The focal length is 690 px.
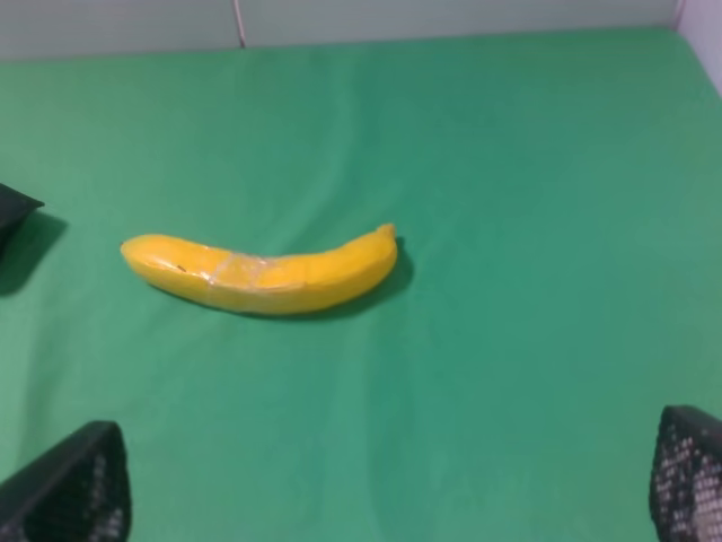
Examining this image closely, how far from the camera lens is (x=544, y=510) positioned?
0.37 m

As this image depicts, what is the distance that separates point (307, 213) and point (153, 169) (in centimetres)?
13.4

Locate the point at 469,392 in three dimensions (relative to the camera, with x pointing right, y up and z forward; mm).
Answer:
(65, -72, 418)

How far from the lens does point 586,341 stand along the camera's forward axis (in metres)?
0.44

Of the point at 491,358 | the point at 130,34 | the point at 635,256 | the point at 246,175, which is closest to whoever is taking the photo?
the point at 491,358

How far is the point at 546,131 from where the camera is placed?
0.57 m

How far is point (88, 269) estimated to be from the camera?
48.5cm

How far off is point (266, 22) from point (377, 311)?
1.076ft

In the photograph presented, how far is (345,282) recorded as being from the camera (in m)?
0.44

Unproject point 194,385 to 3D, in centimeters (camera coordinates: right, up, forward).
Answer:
(-10.3, -6.9, 42.4)

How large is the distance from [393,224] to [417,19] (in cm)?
24.3

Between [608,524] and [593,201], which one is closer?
[608,524]

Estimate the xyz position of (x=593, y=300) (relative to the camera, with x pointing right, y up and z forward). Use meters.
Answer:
(0.154, -0.019, 0.459)

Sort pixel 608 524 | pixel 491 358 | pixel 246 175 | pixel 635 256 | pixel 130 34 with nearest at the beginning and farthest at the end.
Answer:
pixel 608 524 < pixel 491 358 < pixel 635 256 < pixel 246 175 < pixel 130 34

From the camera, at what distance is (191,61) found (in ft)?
2.12

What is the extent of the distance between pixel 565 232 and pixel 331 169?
7.34 inches

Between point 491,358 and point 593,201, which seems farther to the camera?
point 593,201

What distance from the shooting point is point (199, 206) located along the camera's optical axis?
0.53m

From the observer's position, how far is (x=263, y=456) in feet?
1.29

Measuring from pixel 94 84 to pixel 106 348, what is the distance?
29.5 cm

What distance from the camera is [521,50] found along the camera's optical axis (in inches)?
25.42

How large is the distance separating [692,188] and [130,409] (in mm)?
427

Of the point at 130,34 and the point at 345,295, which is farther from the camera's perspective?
the point at 130,34
